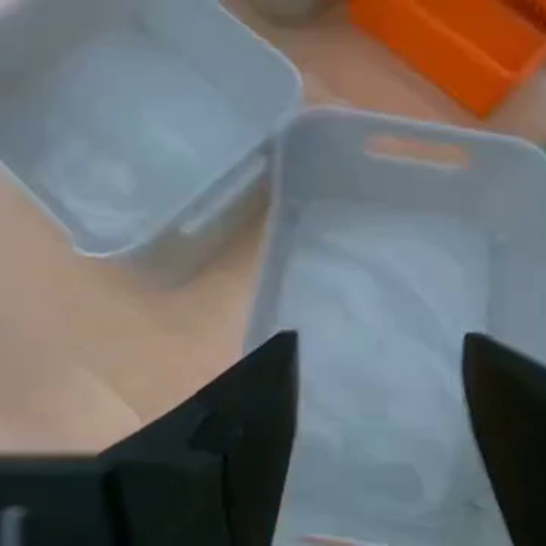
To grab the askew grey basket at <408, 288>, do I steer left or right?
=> I'd say right.
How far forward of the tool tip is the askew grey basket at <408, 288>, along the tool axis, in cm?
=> It's 17.7cm.
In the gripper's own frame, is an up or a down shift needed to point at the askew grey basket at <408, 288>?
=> Go down.
